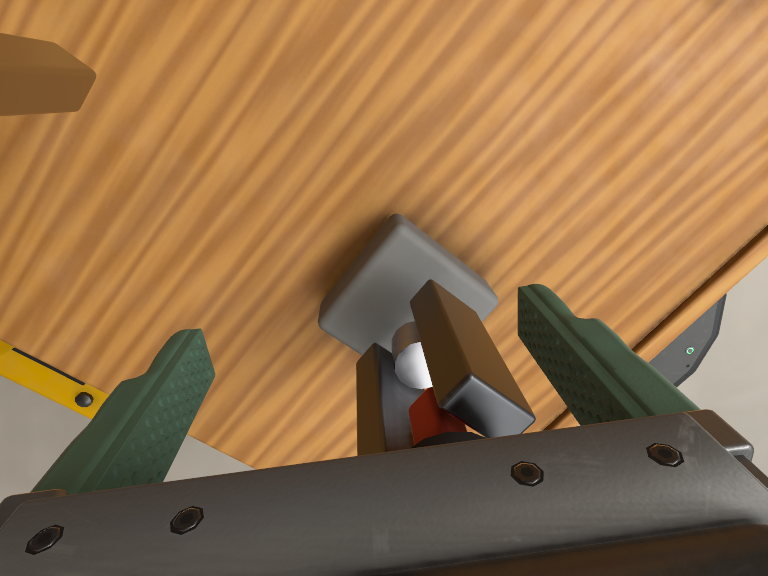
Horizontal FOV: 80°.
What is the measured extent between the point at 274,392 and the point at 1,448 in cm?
143.0

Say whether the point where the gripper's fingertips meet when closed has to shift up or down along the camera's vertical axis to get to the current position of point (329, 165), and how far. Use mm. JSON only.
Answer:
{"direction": "up", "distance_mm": 122}

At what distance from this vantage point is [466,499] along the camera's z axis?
64 mm

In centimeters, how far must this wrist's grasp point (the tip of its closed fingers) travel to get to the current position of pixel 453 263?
23.8

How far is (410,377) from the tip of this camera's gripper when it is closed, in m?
0.175

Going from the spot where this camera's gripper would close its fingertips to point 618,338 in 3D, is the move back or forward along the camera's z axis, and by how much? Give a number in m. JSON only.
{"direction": "back", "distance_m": 0.042}

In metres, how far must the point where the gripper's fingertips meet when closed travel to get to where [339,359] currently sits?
0.319

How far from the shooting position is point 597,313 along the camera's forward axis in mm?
472

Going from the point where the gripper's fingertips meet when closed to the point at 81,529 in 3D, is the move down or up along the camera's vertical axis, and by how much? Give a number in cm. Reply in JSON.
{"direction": "down", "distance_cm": 2.0}

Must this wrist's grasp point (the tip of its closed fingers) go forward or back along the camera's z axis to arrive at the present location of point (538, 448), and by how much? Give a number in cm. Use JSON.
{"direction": "back", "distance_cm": 9.1}

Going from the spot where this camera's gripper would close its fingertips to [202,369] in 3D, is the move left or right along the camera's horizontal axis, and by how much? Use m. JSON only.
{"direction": "left", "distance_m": 0.054}

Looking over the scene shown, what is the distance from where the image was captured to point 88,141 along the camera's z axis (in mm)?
377

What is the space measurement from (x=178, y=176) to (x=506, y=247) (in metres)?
0.304

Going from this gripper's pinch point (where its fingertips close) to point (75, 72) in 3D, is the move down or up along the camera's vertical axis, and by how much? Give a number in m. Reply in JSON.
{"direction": "up", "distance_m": 0.138}

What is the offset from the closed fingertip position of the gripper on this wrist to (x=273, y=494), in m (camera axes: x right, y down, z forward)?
(-0.010, 0.016, -0.094)

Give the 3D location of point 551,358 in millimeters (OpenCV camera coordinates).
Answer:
(50, 21, 136)

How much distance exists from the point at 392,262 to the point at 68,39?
0.302 m

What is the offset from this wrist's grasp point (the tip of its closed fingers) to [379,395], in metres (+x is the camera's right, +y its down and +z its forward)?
(0.004, 0.055, 0.134)

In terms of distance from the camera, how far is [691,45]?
37.7 cm

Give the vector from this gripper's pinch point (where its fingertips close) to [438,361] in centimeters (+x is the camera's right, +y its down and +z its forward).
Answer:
(3.8, 2.6, 9.4)
